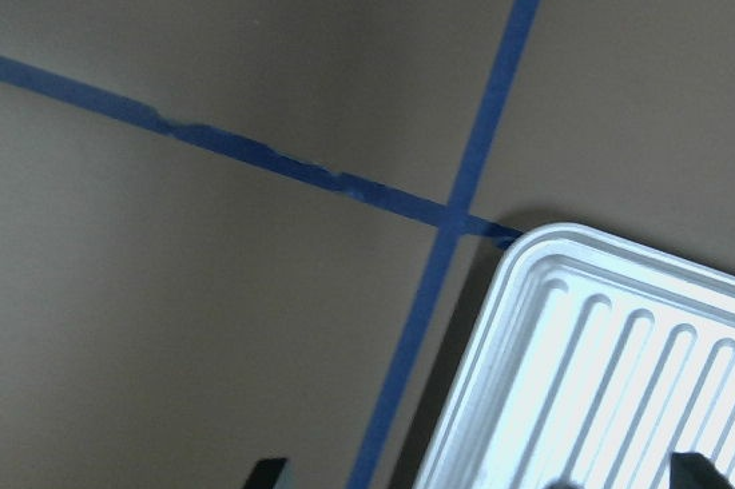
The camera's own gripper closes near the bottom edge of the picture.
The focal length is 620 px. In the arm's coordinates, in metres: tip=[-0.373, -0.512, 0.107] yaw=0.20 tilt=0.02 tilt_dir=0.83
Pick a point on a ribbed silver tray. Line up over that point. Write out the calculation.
Ribbed silver tray: at (616, 356)
Where the gripper would land: (456, 358)
Gap right in the picture ≈ 0.070 m
Gap up in the picture ≈ 0.001 m
Picture right, in the arm's axes = (cos(yaw), sin(yaw)) = (cos(0.20), sin(0.20)) = (0.980, 0.199)
Picture up, in the arm's axes = (-sin(yaw), cos(yaw)) = (-0.199, 0.980)
Move = gap right · picture right + gap up · picture up = 0.070 · (0.980, 0.199) + 0.001 · (-0.199, 0.980) = (0.068, 0.015) m
Goal = tip + move = (-0.373, -0.512) + (0.068, 0.015) = (-0.305, -0.497) m
Distance to move = √(0.068² + 0.015²) = 0.070 m
Lined up to begin with (within 0.02 m)? 0.070 ≥ 0.02, so no
